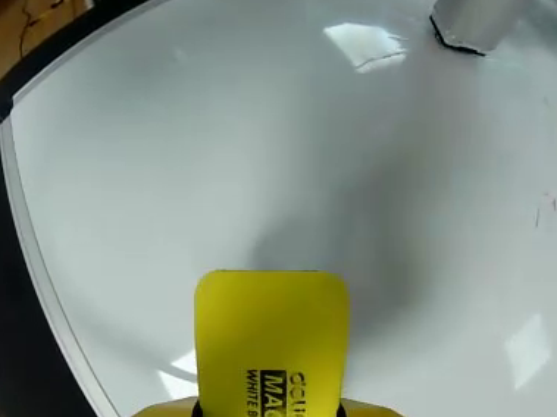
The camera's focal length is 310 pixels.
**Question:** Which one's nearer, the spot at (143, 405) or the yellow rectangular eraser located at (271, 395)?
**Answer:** yellow rectangular eraser located at (271, 395)

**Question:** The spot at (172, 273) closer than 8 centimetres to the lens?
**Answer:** No.

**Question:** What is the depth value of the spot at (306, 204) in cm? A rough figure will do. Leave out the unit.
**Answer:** 18

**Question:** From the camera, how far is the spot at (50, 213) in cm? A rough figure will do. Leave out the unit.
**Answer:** 17

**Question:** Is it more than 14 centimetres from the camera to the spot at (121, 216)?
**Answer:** Yes.

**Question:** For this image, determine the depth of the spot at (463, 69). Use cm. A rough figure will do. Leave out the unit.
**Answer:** 20

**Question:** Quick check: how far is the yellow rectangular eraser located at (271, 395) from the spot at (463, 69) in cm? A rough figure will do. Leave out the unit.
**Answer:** 26

